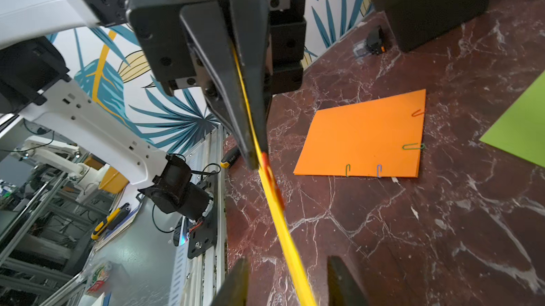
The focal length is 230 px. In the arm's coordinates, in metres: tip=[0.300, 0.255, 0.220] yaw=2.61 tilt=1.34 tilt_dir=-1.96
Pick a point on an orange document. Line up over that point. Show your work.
Orange document: pixel (363, 140)
Going straight down, the gripper lands: below the image
Gap right in the image ~ 0.020 m
Gap up in the image ~ 0.245 m
Image right, in the arm's axes = (cos(yaw), sin(yaw)) = (cos(2.61), sin(2.61)) = (-0.862, 0.507)
Image up, in the arm's axes = (-sin(yaw), cos(yaw)) = (-0.507, -0.862)
Move = gap right * image right + gap up * image up = 0.020 * (-0.862, 0.507) + 0.245 * (-0.507, -0.862) = (-0.141, -0.201) m
Target = tip + move = (0.300, 0.255) + (-0.141, -0.201) = (0.159, 0.054) m
Distance to move = sqrt((-0.141)**2 + (-0.201)**2) = 0.246 m
Lined up before moving (within 0.02 m)? 0.246 >= 0.02, so no
